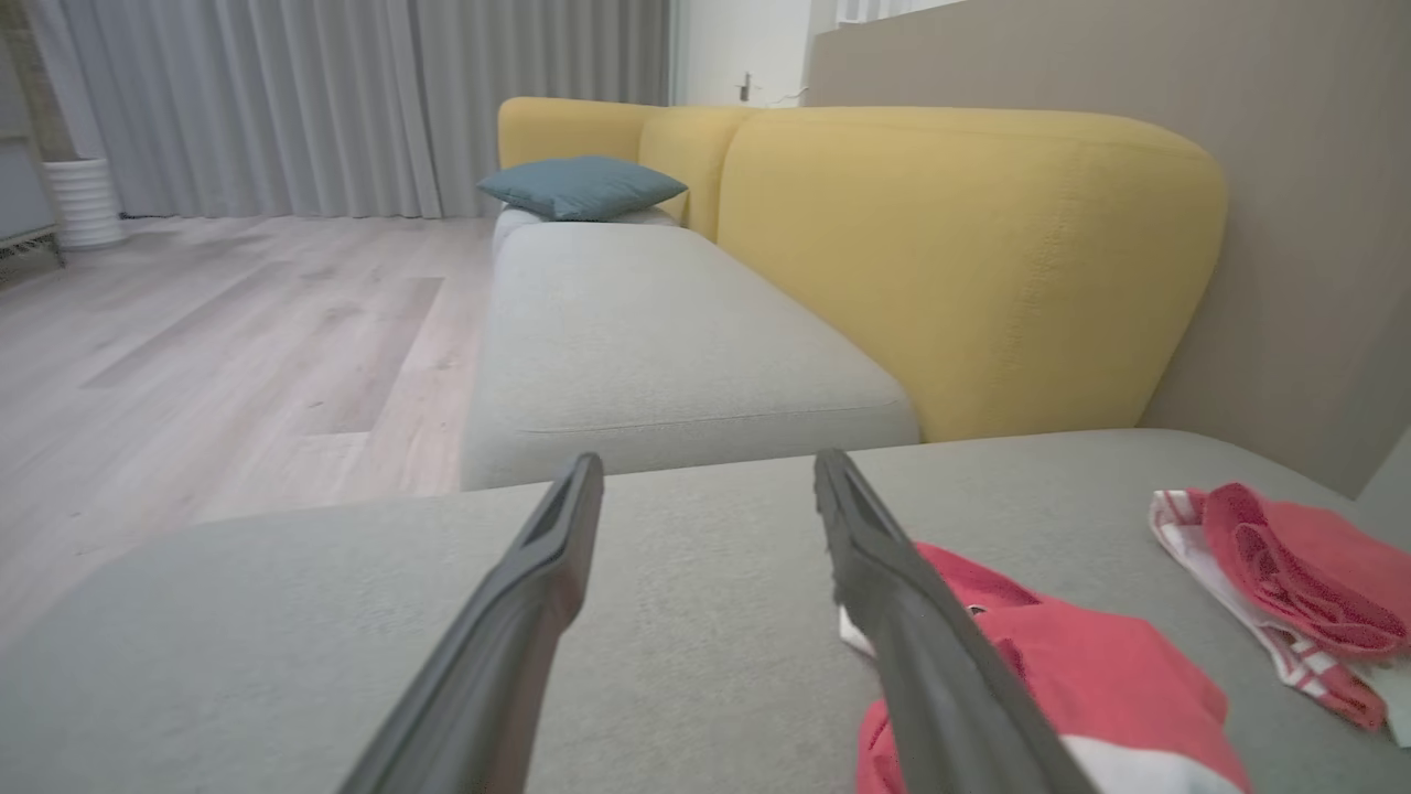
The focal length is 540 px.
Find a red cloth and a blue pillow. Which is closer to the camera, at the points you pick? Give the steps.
Red cloth: at (1305, 538), depth ≈ 31.3 cm
Blue pillow: at (580, 189), depth ≈ 151.6 cm
Depths: 31.3 < 151.6
Answer: red cloth
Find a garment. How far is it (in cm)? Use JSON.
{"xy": [1129, 701], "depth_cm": 21.5}
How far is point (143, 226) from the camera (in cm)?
264.9
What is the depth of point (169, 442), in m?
1.044
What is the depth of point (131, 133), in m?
2.642
